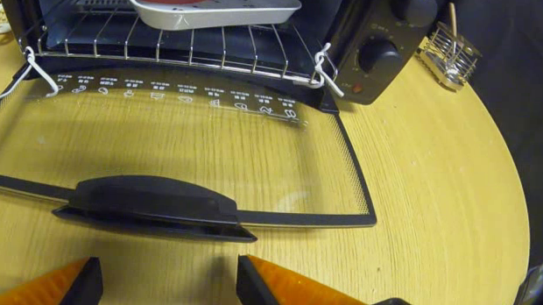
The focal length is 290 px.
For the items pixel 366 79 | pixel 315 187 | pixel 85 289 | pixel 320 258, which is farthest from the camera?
pixel 366 79

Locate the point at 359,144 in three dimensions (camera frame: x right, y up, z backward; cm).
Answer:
(8.4, 0.8, -26.2)

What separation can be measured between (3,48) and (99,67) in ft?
0.506

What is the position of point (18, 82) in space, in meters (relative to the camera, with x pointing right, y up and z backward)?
(-0.193, 0.066, -0.154)

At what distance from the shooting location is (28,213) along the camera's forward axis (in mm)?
120

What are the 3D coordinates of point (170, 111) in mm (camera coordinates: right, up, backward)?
(-76, 36, -206)

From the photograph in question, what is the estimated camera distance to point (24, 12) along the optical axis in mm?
133

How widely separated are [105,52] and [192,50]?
7.0cm

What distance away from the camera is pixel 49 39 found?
16.3 cm

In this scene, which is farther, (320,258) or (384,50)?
(384,50)

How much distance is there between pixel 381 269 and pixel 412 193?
0.308 feet

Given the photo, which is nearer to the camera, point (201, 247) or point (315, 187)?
point (201, 247)

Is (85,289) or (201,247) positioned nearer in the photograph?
(85,289)

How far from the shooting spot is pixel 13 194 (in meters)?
0.122

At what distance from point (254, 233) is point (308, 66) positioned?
0.163 metres

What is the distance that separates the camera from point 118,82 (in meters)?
0.205

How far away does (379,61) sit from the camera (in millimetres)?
218

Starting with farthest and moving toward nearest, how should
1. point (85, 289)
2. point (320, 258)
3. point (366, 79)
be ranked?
point (366, 79) > point (320, 258) > point (85, 289)

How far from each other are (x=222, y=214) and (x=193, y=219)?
0.64 inches

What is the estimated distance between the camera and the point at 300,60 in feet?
0.791

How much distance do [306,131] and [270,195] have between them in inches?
3.19

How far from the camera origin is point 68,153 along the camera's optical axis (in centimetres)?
15.3

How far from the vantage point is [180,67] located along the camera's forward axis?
0.210m
